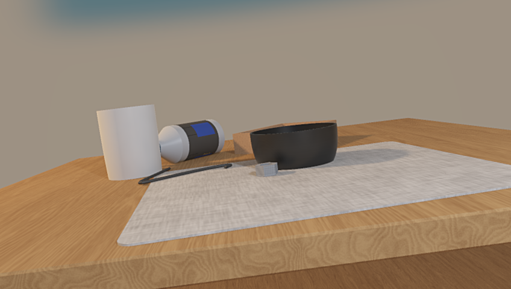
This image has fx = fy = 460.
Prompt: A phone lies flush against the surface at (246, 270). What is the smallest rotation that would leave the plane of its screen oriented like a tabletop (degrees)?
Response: 90

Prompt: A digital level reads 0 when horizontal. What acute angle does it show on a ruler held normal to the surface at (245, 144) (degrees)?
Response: 0

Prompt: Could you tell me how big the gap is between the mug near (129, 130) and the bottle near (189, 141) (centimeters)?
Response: 0.5

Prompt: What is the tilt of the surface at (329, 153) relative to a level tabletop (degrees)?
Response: 74

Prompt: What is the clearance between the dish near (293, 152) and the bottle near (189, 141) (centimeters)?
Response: 17.8

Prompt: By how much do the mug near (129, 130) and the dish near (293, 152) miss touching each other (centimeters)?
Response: 16.6

